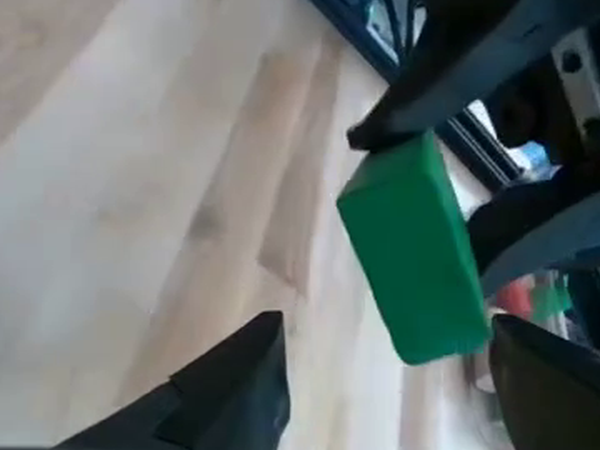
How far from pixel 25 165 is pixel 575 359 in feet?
0.741

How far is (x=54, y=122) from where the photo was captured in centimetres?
25.5

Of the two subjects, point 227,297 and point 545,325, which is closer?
point 227,297

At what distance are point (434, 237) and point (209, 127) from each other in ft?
0.782

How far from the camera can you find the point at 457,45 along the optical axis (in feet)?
0.424

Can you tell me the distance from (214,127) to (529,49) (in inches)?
9.12

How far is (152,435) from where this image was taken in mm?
61

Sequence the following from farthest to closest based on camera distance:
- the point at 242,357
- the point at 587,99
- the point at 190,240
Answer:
the point at 190,240 → the point at 587,99 → the point at 242,357

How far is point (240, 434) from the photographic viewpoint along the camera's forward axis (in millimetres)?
80

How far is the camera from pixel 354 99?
47.3cm

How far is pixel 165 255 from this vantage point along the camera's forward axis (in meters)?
0.266

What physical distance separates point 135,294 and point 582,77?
19.5 cm

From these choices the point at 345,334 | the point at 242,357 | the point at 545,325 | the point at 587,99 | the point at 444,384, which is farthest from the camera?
the point at 545,325

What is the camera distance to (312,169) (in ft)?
1.258

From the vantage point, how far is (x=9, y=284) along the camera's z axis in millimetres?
211

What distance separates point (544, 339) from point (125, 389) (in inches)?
7.17

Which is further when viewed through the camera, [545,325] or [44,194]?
[545,325]

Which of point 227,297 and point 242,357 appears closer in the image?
point 242,357

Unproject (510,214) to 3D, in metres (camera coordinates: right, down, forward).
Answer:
(0.058, -0.003, 0.144)

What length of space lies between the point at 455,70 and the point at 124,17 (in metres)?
0.250

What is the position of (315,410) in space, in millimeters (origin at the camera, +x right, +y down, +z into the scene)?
(9, 101, 290)

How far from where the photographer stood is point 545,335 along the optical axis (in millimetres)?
88

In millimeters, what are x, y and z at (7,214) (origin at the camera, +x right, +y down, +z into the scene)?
(-114, -4, 222)
